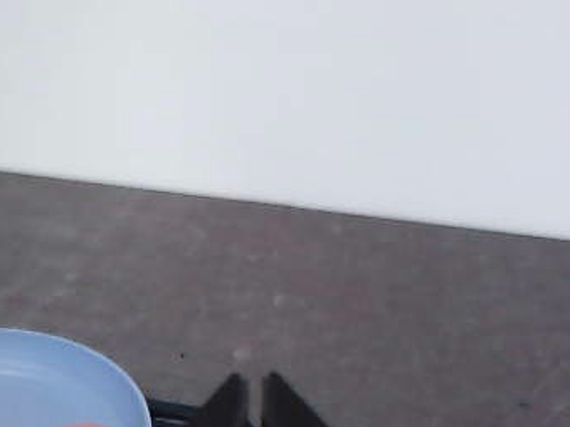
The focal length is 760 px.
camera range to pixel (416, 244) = 71.8cm
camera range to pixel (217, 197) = 77.7cm
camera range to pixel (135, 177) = 77.6cm
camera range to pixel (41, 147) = 77.2cm
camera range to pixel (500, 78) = 70.0cm
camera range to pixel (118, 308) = 56.0cm
